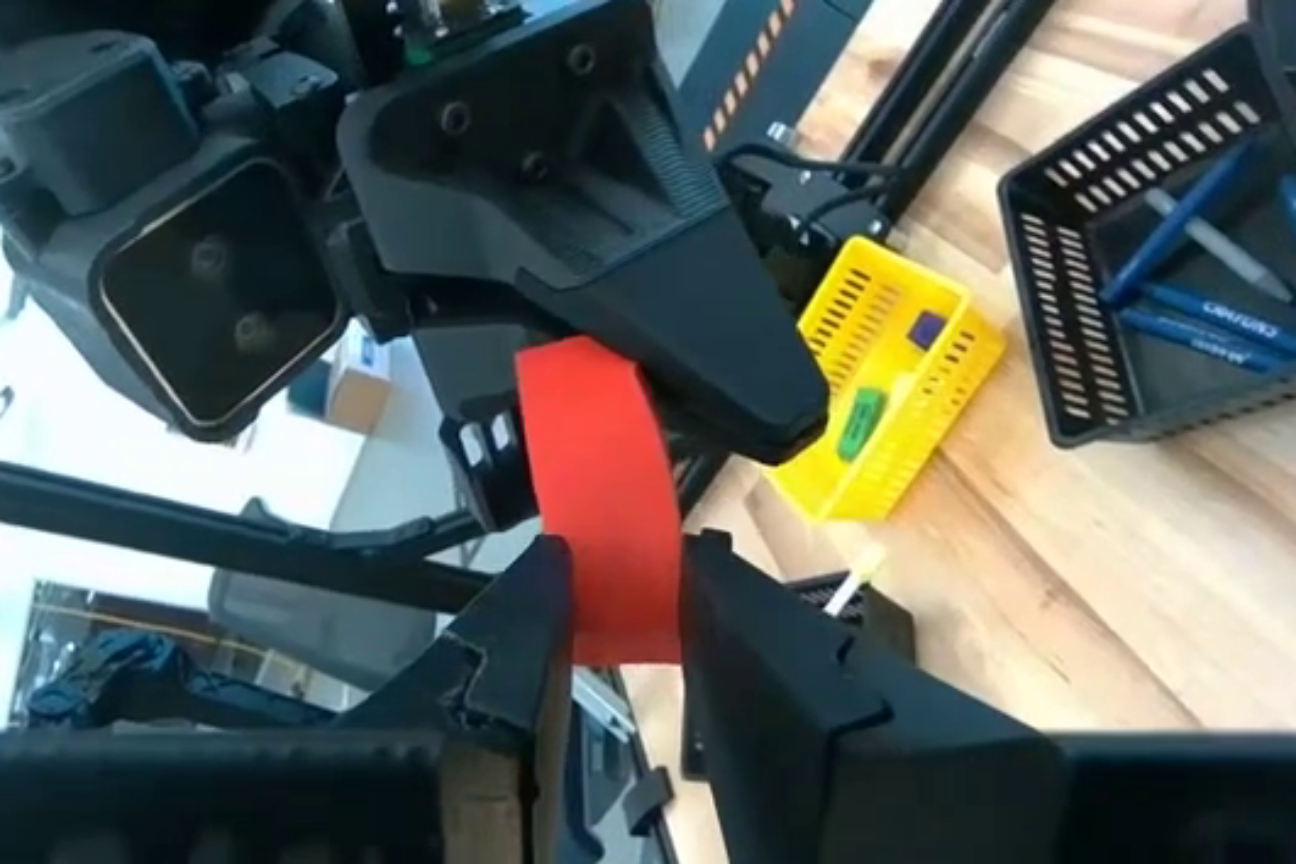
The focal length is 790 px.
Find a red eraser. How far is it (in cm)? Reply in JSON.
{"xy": [604, 484], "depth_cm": 11.1}
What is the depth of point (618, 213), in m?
0.124
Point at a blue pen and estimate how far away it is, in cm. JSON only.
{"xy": [1162, 240], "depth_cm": 36.5}
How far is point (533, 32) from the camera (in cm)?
12.6
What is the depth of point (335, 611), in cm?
150.1
